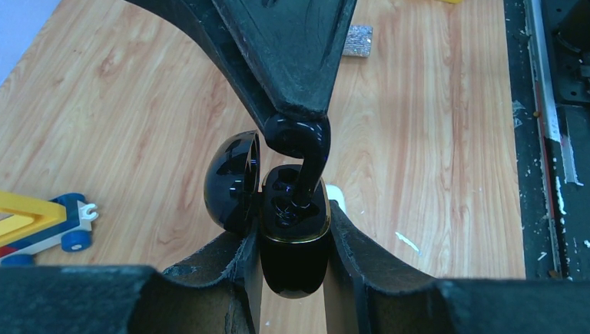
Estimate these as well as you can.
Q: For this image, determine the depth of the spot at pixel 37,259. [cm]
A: approximately 36.8 cm
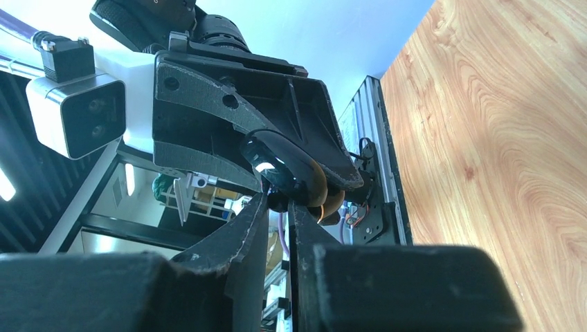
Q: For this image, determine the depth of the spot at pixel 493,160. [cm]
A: approximately 31.8 cm
